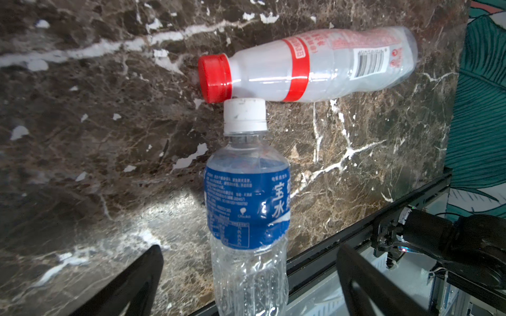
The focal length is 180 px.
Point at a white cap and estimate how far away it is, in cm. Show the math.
Pixel: (243, 110)
Edges: (224, 116), (265, 113)
Apparent size = sqrt((265 - 224)^2 + (116 - 113)^2) = 41 px
True size ≈ 2.8 cm
Distance = focal length * true size / apparent size = 180 * 2.8 / 41 = 12.3 cm
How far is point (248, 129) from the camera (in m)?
0.12
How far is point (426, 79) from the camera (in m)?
0.34
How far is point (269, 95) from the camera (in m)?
0.14
